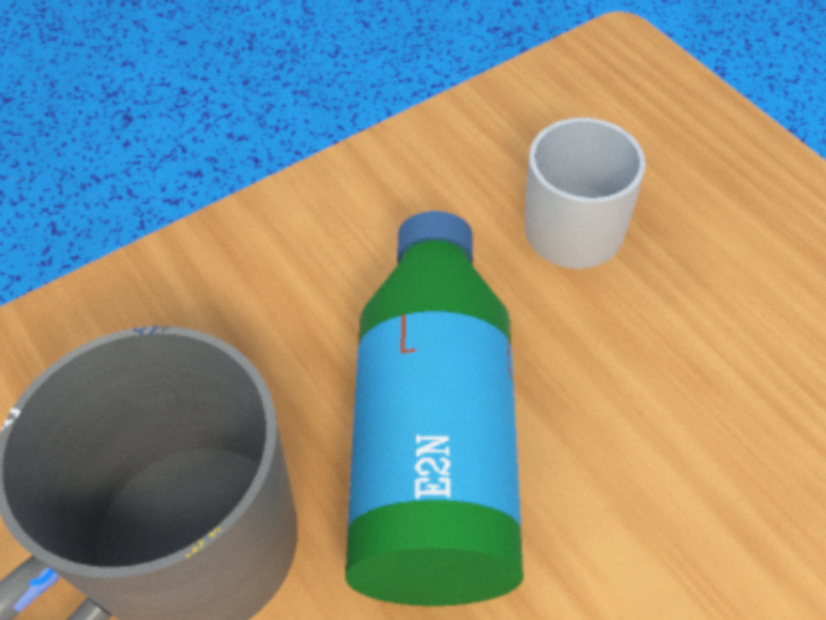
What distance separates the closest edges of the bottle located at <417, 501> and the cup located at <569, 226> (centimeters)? 3.0
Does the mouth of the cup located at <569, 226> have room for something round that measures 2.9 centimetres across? yep
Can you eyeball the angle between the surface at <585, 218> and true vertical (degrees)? 1
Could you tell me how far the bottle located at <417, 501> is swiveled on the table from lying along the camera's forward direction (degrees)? 3
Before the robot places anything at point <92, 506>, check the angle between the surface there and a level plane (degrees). 87
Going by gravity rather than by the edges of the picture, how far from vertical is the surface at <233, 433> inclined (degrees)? 3
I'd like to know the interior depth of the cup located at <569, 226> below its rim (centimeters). 3.8
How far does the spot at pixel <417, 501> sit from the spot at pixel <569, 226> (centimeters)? 14.5
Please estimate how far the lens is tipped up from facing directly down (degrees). 35
